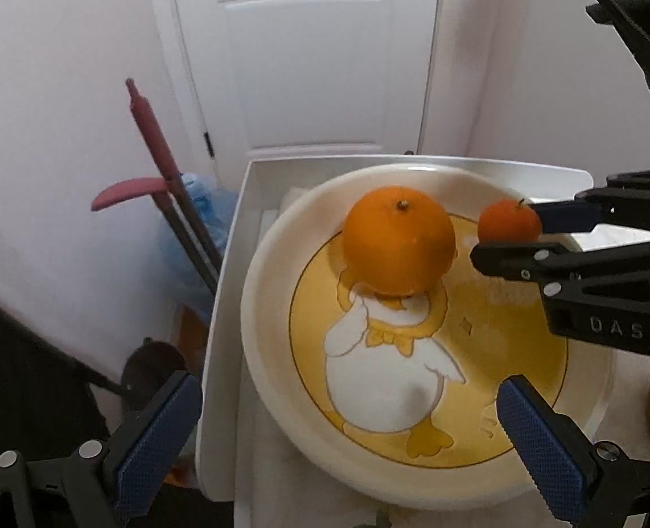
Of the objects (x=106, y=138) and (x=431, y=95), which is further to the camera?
(x=431, y=95)

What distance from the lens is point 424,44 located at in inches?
34.11

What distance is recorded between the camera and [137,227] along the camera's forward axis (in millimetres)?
816

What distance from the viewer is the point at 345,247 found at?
0.18 m

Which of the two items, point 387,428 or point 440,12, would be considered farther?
point 440,12

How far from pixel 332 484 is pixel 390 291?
9.9cm

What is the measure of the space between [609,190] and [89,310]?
2.636 feet

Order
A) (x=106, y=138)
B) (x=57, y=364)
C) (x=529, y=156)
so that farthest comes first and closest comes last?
(x=529, y=156) → (x=106, y=138) → (x=57, y=364)

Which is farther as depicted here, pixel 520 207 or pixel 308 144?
pixel 308 144

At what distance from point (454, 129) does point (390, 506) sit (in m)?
1.23

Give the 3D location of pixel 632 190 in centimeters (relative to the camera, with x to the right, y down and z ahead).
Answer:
(15.2, -3.9, 12.2)

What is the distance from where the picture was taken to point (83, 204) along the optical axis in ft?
1.94

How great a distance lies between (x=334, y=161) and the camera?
0.22m

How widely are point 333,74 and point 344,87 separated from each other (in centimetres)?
6.1

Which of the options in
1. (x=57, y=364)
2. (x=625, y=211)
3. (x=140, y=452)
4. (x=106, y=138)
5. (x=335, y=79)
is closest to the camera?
(x=140, y=452)

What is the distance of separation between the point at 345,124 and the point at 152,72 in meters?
0.65

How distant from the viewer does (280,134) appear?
3.789 feet

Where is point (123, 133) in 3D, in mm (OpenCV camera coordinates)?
(-501, -323, 722)

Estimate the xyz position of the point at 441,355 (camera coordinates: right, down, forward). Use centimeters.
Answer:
(6.0, 4.8, 17.1)

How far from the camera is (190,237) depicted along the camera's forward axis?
1.467 ft

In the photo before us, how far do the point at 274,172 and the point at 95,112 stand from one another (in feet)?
2.15

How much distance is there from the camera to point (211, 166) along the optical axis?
48.40 inches

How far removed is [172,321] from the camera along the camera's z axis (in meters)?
1.00
